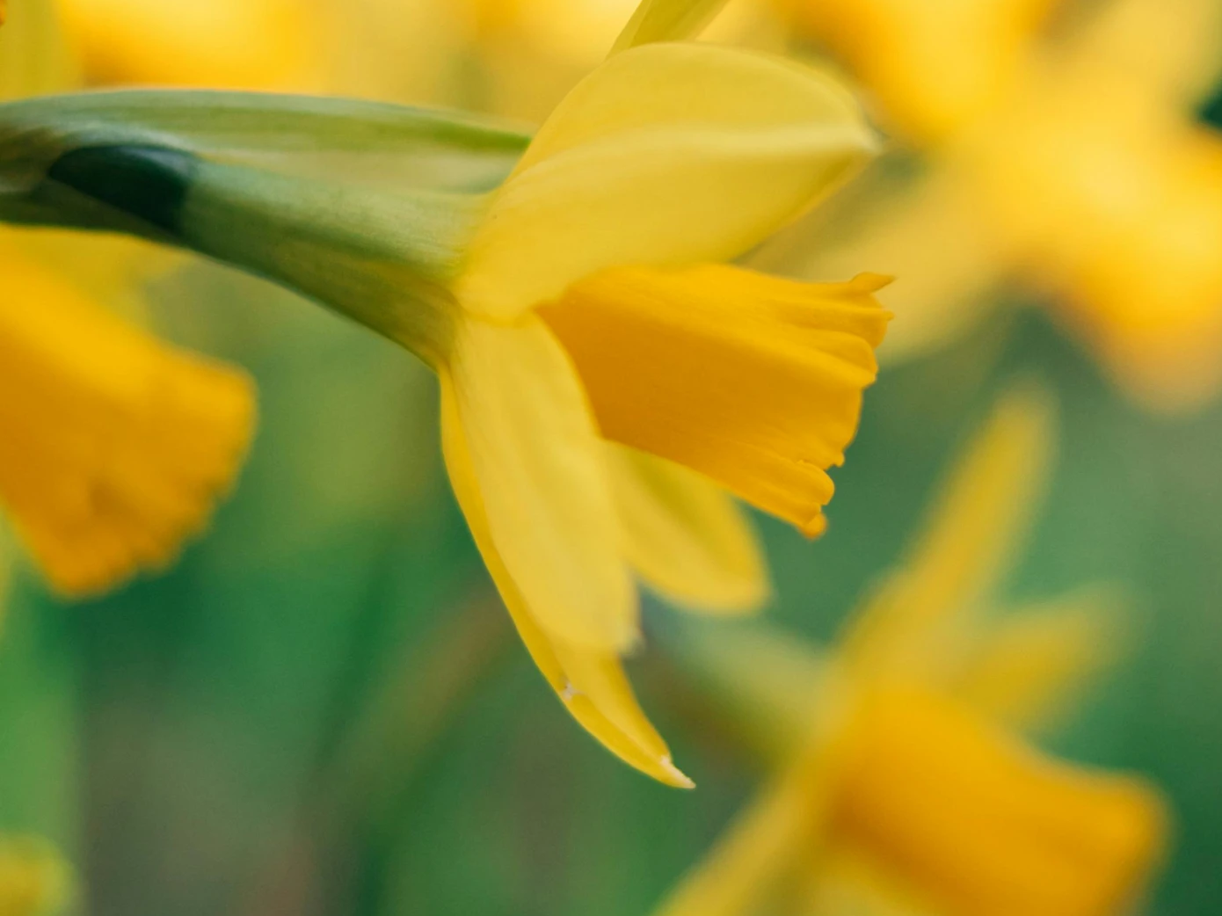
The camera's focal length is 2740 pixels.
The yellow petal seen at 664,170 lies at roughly 17.3 cm from the camera.
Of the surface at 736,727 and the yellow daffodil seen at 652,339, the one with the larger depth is the surface at 736,727.
